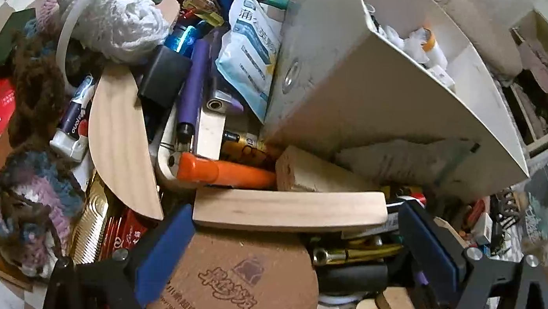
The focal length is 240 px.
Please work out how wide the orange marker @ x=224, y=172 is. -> 1.2 centimeters.
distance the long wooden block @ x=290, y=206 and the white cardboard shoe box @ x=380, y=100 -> 6.6 centimeters.
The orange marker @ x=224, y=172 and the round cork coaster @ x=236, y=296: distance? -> 6.2 centimeters.
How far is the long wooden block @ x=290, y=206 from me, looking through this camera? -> 10.9 centimeters.
